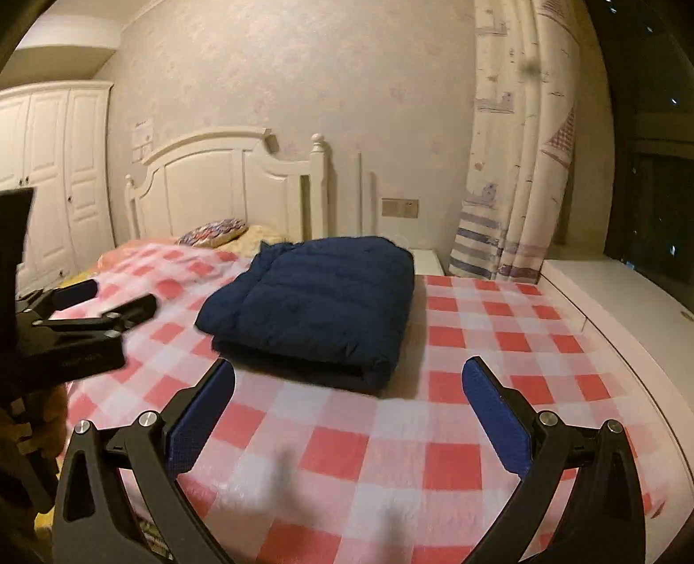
Q: How much is the distance from the folded navy padded coat at (316, 302) to the point at (319, 353) (m)?
A: 0.057
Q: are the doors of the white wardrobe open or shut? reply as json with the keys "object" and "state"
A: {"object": "white wardrobe doors", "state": "shut"}
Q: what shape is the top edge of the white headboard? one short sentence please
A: the top edge is curved, rising into a gentle arch.
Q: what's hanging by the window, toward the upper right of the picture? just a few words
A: a pale patterned curtain
